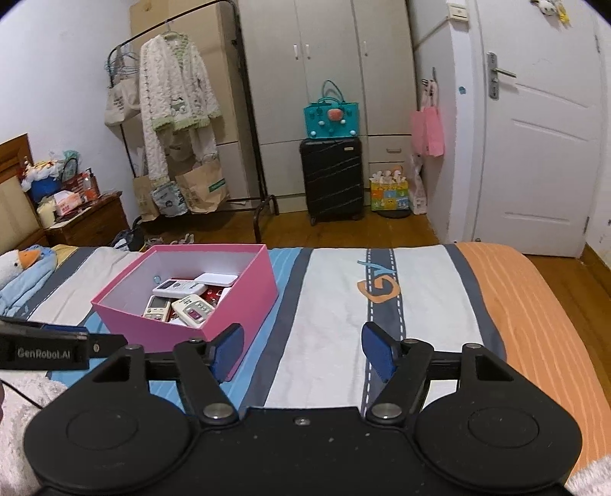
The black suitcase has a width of 0.35 metres.
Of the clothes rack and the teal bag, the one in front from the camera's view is the teal bag.
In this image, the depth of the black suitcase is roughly 1.55 metres.
